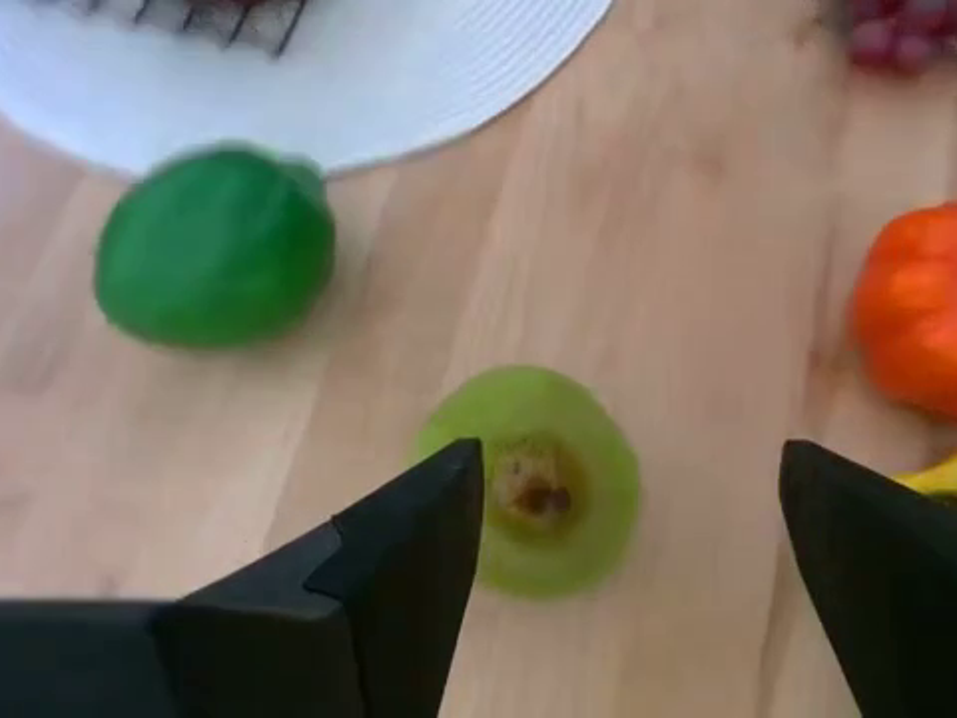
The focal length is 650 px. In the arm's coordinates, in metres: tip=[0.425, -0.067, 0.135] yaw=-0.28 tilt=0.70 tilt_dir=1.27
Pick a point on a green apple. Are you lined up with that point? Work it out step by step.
Green apple: pixel (533, 479)
Spot straight below the gripper: (594, 542)
Offset right in the picture ≈ -0.019 m
Offset up in the picture ≈ 0.008 m
Picture right, in the arm's axes = (cos(yaw), sin(yaw)) = (cos(-0.28), sin(-0.28)) = (0.961, -0.276)
Picture up, in the arm's axes = (-sin(yaw), cos(yaw)) = (0.276, 0.961)
Move = offset right · picture right + offset up · picture up = -0.019 · (0.961, -0.276) + 0.008 · (0.276, 0.961) = (-0.016, 0.013) m
Target = tip + move = (0.425, -0.067) + (-0.016, 0.013) = (0.409, -0.054) m
Length of the move = √((-0.016)² + 0.013²) = 0.021 m
Lined up (within 0.02 m)? 0.021 ≥ 0.02, so no
